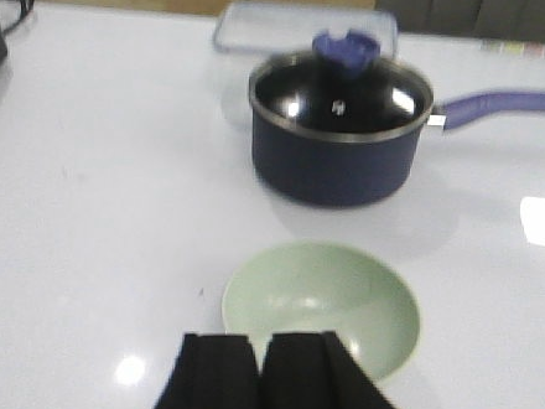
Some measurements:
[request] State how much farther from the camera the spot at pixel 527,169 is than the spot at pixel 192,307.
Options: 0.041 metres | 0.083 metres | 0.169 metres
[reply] 0.169 metres
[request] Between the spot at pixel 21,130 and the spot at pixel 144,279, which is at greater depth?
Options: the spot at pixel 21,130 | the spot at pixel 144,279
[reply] the spot at pixel 21,130
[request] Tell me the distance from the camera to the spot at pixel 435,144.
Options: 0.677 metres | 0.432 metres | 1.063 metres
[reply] 0.677 metres
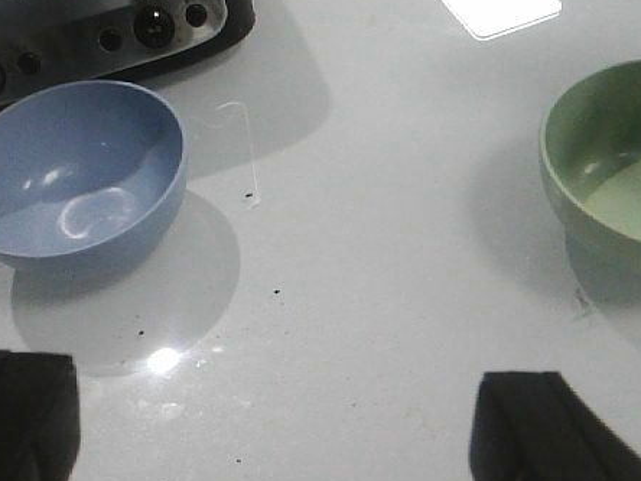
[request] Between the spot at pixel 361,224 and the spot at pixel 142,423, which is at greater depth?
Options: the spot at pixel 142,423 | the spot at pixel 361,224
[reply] the spot at pixel 361,224
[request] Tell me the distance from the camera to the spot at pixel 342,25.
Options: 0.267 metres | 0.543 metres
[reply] 0.543 metres
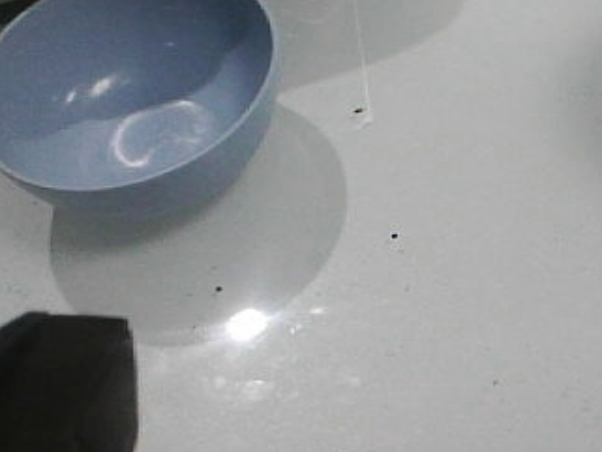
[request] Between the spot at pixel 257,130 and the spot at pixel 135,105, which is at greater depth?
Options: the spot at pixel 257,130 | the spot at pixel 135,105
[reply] the spot at pixel 135,105
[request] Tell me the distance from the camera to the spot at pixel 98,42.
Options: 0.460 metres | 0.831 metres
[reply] 0.460 metres
